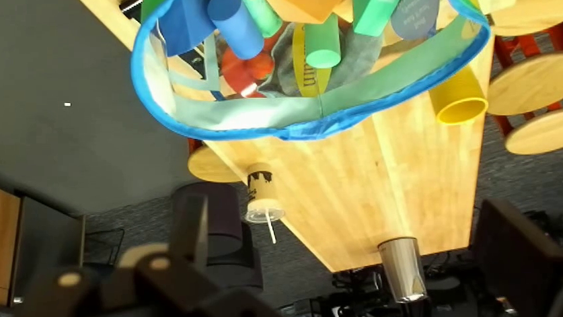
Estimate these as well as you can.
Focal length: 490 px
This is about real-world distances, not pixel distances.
| the spot at [543, 108] ↔ the spot at [543, 114] distance | 0.09m |
| distance the spot at [82, 27] to the spot at [196, 122] | 1.87m |
| the spot at [21, 258] distance to camera | 3.16m |
| nearer to lens (the spot at [82, 27] / the spot at [196, 122]) | The spot at [196, 122] |
| less depth (the spot at [167, 176] vs the spot at [543, 114]) | The spot at [543, 114] |
